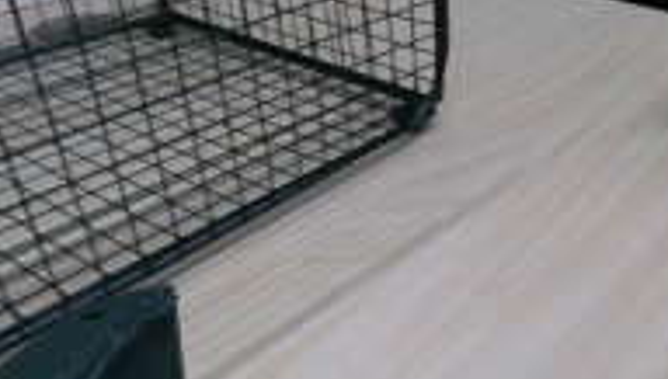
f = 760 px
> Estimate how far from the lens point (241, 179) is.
approx. 30.3 cm
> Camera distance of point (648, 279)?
approx. 23.3 cm
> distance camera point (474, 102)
approx. 36.0 cm
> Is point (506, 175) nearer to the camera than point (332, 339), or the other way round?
point (332, 339)
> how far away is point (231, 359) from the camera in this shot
approx. 21.6 cm
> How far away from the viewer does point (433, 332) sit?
approx. 21.9 cm
